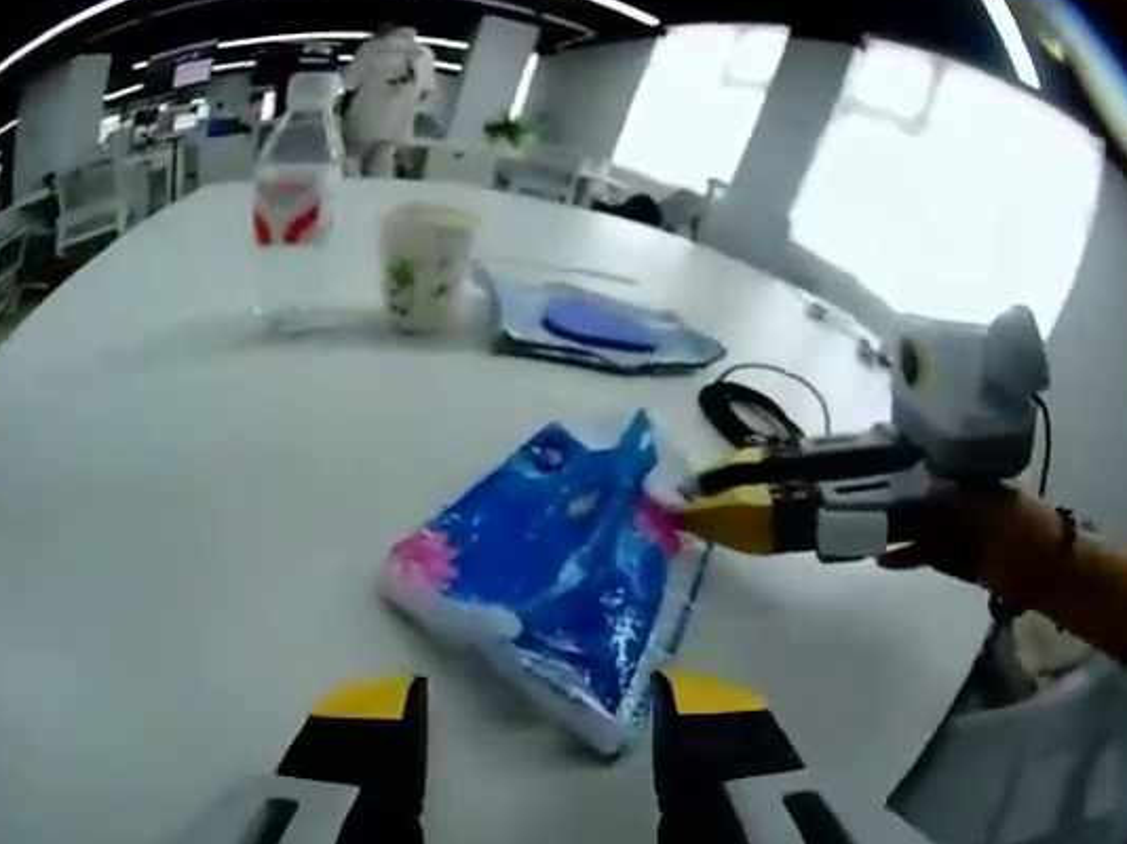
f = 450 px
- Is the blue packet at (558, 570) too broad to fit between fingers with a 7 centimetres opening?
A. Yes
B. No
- A
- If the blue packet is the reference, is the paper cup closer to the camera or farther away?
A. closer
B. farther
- B
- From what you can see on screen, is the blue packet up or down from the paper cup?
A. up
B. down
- B
